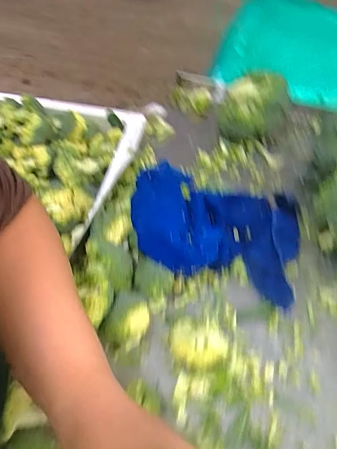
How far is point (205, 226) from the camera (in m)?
0.496
